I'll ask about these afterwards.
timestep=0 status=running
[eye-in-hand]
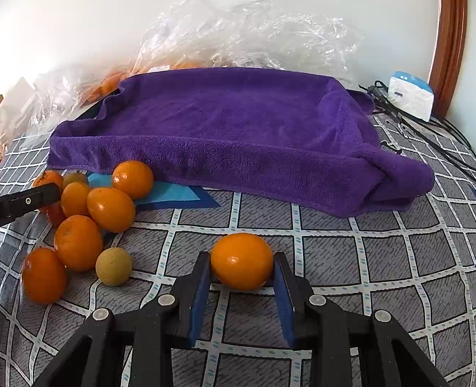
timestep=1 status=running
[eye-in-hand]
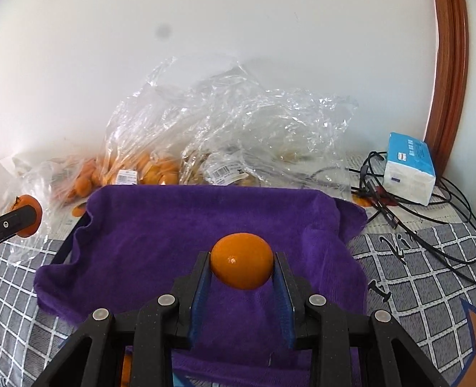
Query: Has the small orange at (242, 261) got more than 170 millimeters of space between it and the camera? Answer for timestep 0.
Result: no
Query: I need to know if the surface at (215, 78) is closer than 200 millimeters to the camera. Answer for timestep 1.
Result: no
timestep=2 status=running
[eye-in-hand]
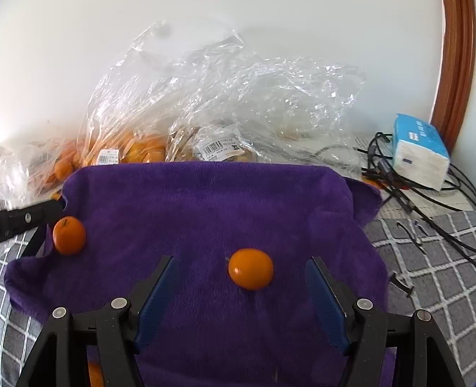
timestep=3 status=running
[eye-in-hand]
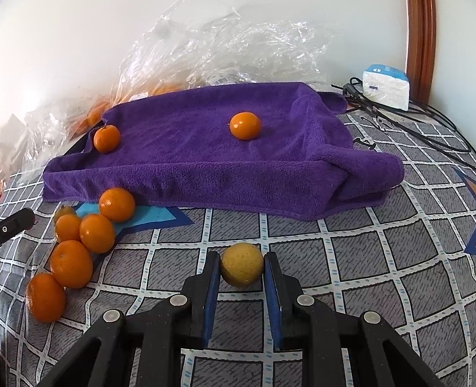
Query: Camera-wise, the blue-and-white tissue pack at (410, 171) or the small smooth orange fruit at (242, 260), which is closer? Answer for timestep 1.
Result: For the blue-and-white tissue pack at (410, 171) versus the small smooth orange fruit at (242, 260), closer to the camera is the small smooth orange fruit.
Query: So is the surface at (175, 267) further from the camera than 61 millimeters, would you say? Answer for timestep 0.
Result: yes
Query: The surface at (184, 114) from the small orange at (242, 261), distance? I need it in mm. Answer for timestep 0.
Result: Measured point to point, the surface at (184, 114) and the small orange at (242, 261) are 211 millimeters apart.
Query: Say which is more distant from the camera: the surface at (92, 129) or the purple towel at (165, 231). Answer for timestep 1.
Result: Of the surface at (92, 129) and the purple towel at (165, 231), the one sitting further away is the surface at (92, 129).
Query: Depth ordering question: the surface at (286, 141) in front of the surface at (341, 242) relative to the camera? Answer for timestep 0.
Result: no
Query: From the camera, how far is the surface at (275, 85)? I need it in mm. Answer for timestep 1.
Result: The surface at (275, 85) appears at a camera distance of 347 millimeters.
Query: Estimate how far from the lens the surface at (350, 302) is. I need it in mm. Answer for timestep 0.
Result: The photo places the surface at (350, 302) at a depth of 104 millimeters.
